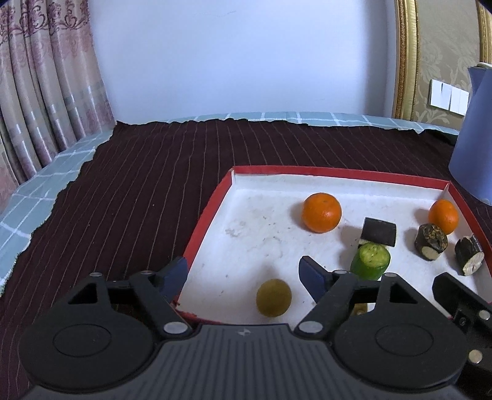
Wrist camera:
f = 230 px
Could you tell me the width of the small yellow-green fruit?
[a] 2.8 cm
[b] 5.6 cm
a
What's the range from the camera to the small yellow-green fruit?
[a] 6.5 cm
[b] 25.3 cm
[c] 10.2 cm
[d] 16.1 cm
d
